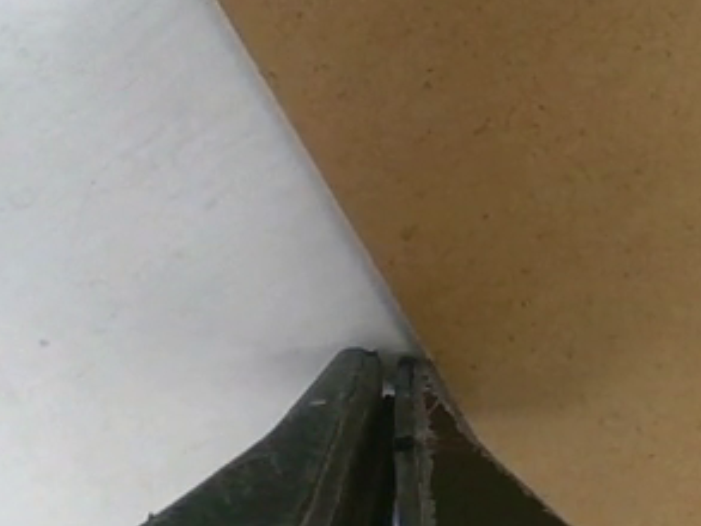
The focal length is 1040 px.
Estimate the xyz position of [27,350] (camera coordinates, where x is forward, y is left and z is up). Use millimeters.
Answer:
(152, 46, -12)

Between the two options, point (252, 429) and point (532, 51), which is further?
point (252, 429)

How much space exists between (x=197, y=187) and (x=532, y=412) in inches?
2.23

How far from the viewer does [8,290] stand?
147 mm

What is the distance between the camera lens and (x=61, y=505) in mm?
168

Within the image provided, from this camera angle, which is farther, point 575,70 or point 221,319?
point 221,319

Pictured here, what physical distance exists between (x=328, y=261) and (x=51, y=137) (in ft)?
0.13

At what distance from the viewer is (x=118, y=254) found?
0.14m

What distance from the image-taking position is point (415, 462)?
0.10 m

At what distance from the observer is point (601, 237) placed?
0.430 feet

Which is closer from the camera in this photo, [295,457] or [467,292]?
[295,457]

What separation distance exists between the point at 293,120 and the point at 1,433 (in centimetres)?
7.2

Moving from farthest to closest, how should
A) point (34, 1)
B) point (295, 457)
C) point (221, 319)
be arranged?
point (221, 319), point (34, 1), point (295, 457)

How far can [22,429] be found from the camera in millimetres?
160

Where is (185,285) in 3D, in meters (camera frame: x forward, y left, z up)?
(0.143, 0.022, -0.003)

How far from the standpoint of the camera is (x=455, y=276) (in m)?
0.14

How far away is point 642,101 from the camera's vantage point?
12.1 cm

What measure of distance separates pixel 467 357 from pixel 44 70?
0.218 feet

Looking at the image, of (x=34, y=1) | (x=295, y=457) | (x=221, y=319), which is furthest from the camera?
(x=221, y=319)

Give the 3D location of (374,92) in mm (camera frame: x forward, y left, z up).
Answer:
(124, -3, 20)

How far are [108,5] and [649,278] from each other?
2.96 inches

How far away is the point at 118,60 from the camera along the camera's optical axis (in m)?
0.13
